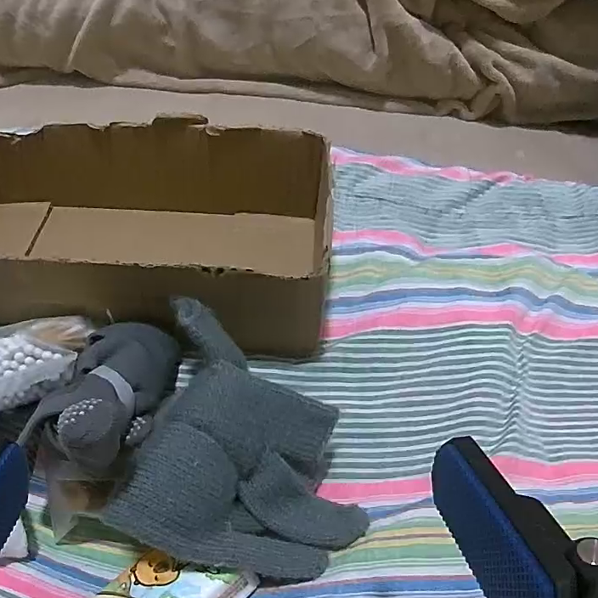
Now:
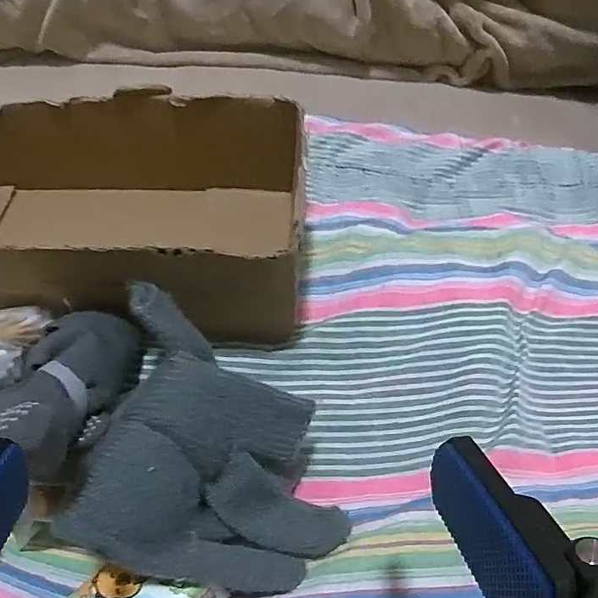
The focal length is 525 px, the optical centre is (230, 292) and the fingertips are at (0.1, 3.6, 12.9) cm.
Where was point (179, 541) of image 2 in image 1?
[217, 531]
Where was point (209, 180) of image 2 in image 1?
[239, 205]
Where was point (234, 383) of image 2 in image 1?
[268, 391]
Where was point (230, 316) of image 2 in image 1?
[260, 331]
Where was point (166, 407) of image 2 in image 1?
[208, 410]
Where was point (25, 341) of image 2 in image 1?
[74, 347]
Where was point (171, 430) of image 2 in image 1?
[213, 431]
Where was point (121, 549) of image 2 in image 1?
[168, 535]
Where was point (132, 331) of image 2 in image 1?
[173, 342]
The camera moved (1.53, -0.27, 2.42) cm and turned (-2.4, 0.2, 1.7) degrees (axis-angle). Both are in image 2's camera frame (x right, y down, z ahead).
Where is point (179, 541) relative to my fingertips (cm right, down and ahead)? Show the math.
Match in image 1: (217, 531)
Lens distortion: too large to triangulate
Estimated depth ≈ 17.8 cm
Right of the camera ≈ -1.9 cm
Down from the camera ≈ 9.2 cm
Offset = (right, down, depth) − fingertips = (-1.9, 9.2, 17.8) − (0.1, 3.6, 12.9) = (-2.0, 5.6, 4.9) cm
Between the fingers? no
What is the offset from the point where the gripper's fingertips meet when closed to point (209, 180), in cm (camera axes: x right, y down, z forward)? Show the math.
Match in image 1: (239, 205)
Lens distortion: small
Without the rotation = (239, 205) rotated by (2.4, -0.2, -1.7) degrees = (234, 182)
Disparity in x = 234 − 209 = 25 px
Pixels from centre = 234 − 230 = 4 px
Depth = (focal length × move right − pixels from centre × move ahead) / disparity = (525 × 1.53 − 4 × 2.42) / 25 = (803.25 − 9.68) / 25 = 793.57 / 25 = 31.7 cm
Right of the camera = (x − centre x) × depth / focal length = (209 − 230) × 31.7 / 525 = -1.3 cm
Down from the camera = (y − centre y) × depth / focal length = (180 − 292) × 31.7 / 525 = -6.8 cm
Offset = (right, down, depth) − fingertips = (-1.3, -6.8, 31.7) − (0.1, 3.6, 12.9) = (-1.4, -10.4, 18.8) cm
Between the fingers? no
